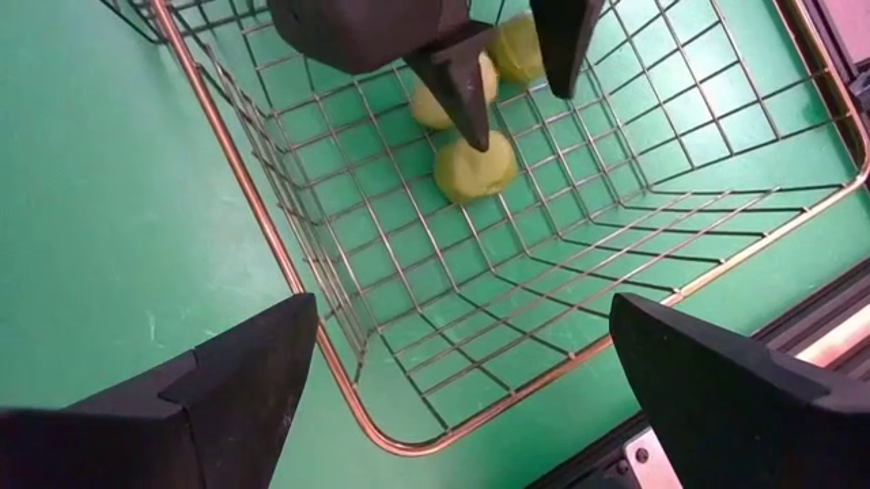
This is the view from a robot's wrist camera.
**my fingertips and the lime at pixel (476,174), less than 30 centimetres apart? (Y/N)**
Y

